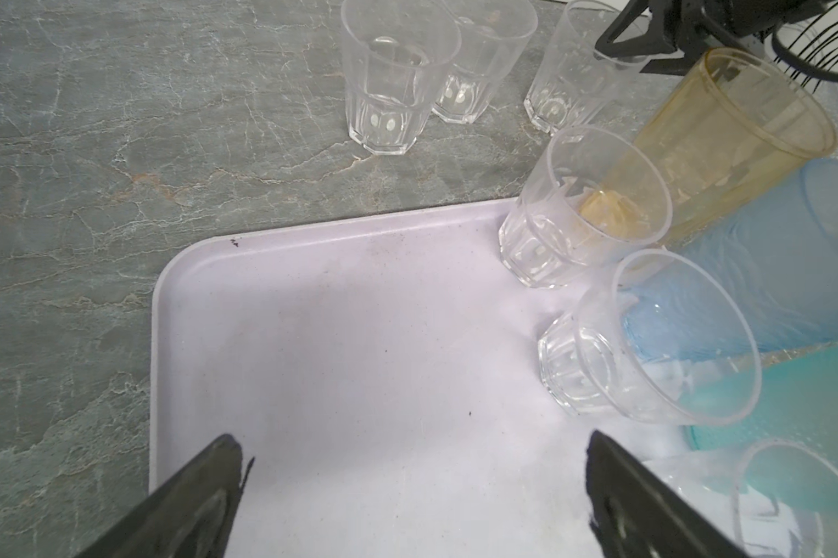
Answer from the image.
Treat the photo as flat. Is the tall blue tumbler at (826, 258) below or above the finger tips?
Above

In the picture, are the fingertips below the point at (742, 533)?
Nope

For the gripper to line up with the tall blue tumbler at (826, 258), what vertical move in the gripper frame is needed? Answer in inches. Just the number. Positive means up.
0.3

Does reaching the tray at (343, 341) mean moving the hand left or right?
left

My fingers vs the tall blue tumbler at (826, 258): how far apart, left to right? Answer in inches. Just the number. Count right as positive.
7.3

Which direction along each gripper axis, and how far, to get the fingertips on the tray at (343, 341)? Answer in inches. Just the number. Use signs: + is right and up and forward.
[-1.7, -2.7, 4.7]

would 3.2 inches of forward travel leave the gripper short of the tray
Yep

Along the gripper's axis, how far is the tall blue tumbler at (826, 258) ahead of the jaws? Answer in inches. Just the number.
3.2

